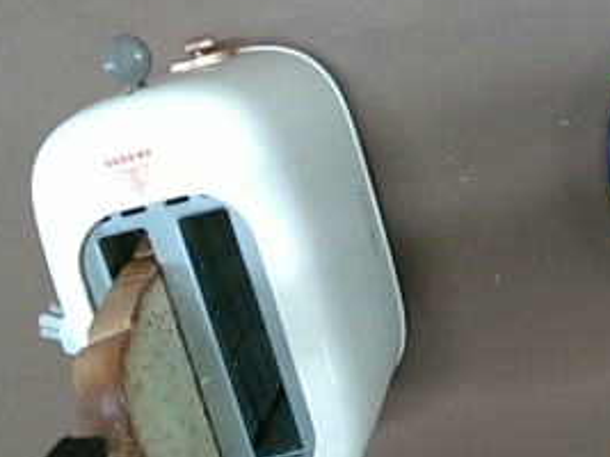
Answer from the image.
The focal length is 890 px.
Input: Is pixel (444, 119) nearer the camera than pixel (323, 316) is? Return JSON.
Output: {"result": false}
Input: Pixel (307, 282): less than 97 cm from camera? Return JSON.
Output: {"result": true}
Input: How much distance separates the camera from pixel (371, 375)? In cm, please. Return JSON.
Output: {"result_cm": 47.7}
Input: Distance between pixel (371, 375) and pixel (419, 273) please
In cm, please. Return JSON.
Output: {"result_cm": 12.0}
